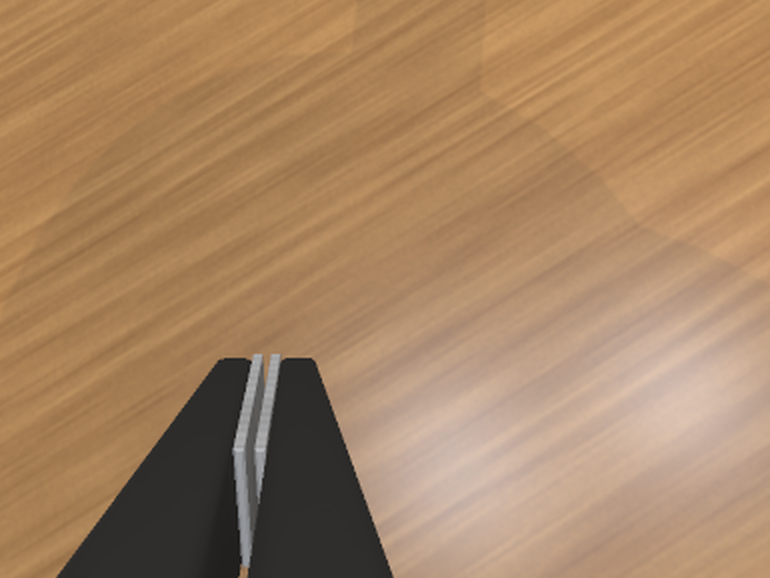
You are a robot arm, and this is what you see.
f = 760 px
Shift needed to aim at the spot at (619, 245), excluding any forward motion?
1. right: 4.4 cm, up: 1.5 cm
2. left: 4.4 cm, up: 1.5 cm
-> 1
What's the left-right separation from the fingertips to the spot at (357, 223)?
-> right: 1.1 cm
Vertically, in the gripper's view, how far is the spot at (357, 223) from the jaws' center line?
-> up: 1.6 cm
